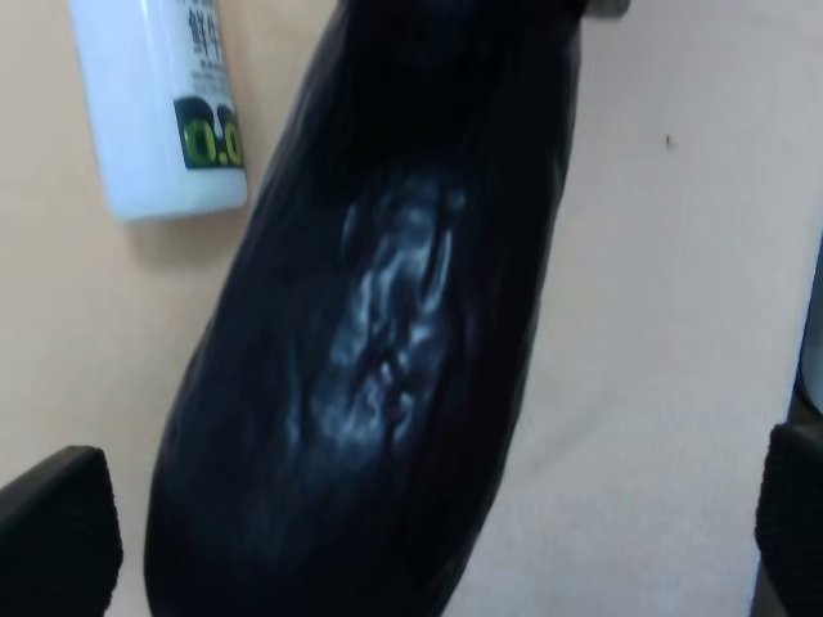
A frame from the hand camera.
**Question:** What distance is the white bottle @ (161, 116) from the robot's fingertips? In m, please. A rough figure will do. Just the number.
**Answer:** 0.21

